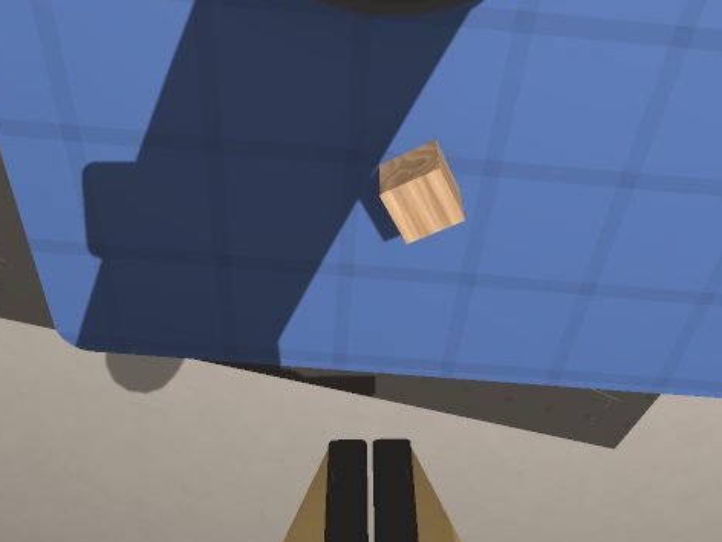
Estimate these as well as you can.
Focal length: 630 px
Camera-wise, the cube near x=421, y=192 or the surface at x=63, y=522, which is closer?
cube near x=421, y=192

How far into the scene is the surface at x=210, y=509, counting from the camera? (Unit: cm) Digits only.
149.7

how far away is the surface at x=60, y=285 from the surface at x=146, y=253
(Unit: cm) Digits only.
4.6

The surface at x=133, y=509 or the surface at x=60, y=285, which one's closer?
surface at x=60, y=285

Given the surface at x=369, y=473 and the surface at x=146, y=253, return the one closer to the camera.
surface at x=146, y=253

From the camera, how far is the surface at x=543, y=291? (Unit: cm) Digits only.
27.5

